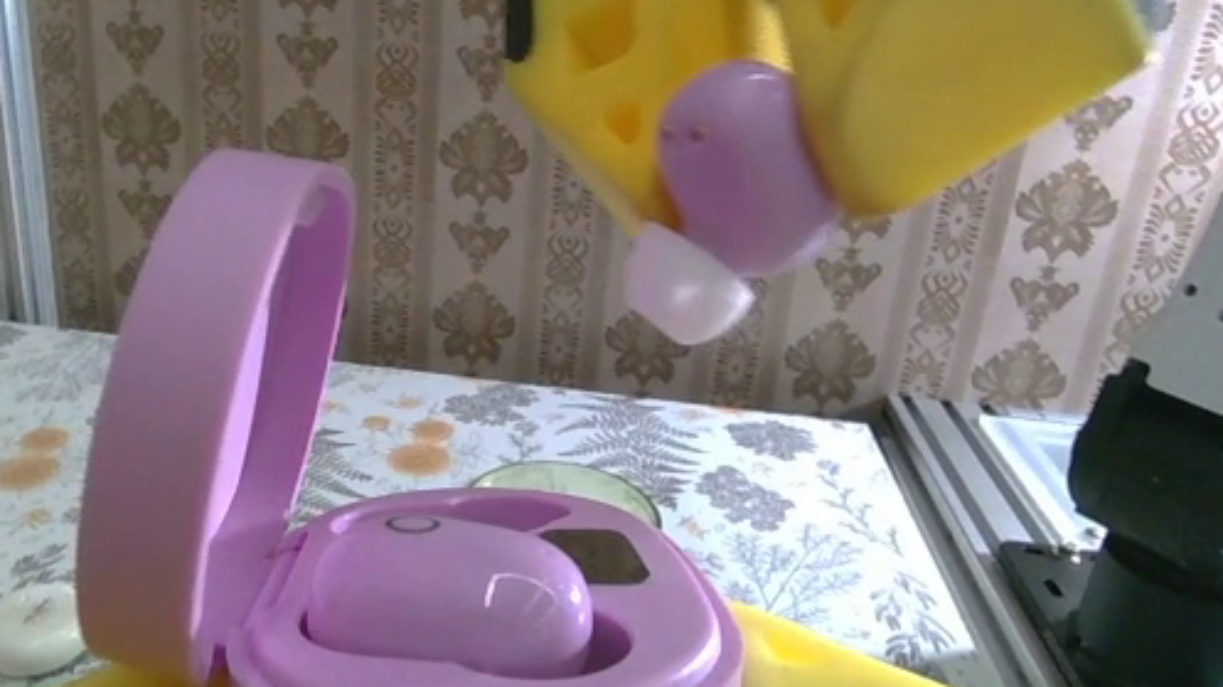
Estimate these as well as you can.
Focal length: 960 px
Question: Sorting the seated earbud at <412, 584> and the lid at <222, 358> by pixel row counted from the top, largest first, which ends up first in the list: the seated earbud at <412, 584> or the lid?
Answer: the seated earbud

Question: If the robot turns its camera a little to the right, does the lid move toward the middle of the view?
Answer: no

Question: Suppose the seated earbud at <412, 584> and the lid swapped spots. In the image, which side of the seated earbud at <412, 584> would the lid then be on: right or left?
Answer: right

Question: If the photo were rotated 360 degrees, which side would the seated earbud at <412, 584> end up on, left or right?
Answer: left

